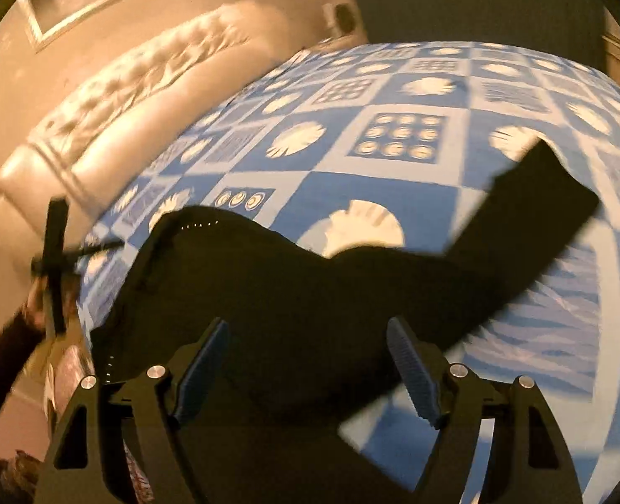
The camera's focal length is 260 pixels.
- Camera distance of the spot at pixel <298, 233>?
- approximately 321 millimeters
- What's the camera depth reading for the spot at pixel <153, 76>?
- approximately 830 millimeters
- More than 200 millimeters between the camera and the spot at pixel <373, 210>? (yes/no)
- yes
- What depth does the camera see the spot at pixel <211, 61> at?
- approximately 991 millimeters
